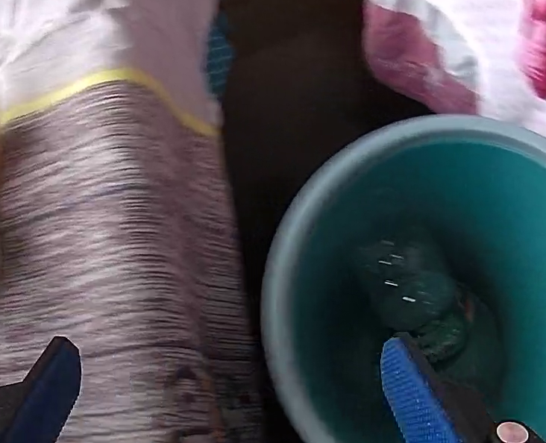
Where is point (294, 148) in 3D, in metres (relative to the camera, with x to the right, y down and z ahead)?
(0.043, -0.143, 0.896)

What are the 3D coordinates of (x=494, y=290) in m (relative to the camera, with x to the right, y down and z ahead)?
(0.201, 0.061, 0.377)

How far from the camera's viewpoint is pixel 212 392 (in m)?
0.230

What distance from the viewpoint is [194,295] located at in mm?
251

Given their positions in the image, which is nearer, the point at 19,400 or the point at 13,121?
the point at 19,400

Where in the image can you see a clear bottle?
(402, 279)

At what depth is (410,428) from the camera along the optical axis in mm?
96

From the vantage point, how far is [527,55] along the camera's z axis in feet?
0.893

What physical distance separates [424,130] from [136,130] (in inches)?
6.97

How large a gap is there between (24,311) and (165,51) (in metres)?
0.213

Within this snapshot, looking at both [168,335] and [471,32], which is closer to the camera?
[168,335]

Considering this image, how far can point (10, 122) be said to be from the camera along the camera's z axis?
0.272 meters

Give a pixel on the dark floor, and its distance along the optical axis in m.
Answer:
[291,39], 0.991 m

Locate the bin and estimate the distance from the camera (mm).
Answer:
[454,307], 342 mm

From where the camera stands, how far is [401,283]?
0.328 meters

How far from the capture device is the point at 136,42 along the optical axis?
11.48 inches

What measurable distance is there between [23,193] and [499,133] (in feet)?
0.987

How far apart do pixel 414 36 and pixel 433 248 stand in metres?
0.290

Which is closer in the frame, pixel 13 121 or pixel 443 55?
pixel 13 121

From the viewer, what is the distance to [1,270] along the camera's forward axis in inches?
9.19
